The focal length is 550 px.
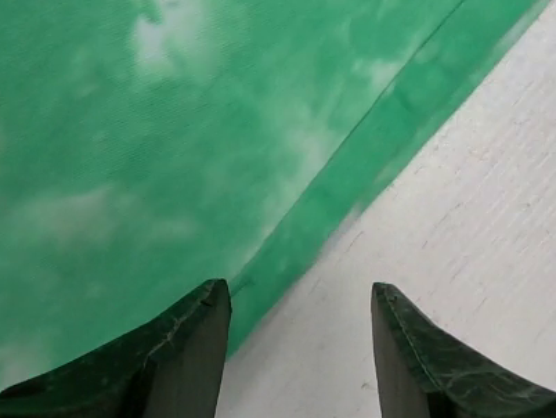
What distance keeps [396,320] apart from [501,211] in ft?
0.328

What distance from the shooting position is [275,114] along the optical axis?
0.161m

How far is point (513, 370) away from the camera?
0.208 meters

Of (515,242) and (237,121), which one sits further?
(515,242)

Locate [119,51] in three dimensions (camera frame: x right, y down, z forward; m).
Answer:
(-0.043, -0.043, 0.154)

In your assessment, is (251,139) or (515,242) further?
(515,242)

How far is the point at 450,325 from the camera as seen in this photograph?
198 mm

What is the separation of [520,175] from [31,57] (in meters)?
0.158

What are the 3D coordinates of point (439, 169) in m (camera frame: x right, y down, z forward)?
(0.055, -0.013, 0.181)

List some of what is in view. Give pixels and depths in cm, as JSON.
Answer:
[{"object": "trousers", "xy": [94, 79], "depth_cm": 15.5}]

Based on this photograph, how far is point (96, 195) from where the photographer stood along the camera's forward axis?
0.529 feet

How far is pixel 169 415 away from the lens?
0.317 ft

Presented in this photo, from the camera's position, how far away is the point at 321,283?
0.608 feet

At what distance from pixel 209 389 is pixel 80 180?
7.2 cm

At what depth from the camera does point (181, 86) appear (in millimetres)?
155

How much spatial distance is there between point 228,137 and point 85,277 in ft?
0.201

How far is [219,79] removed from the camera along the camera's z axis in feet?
0.510
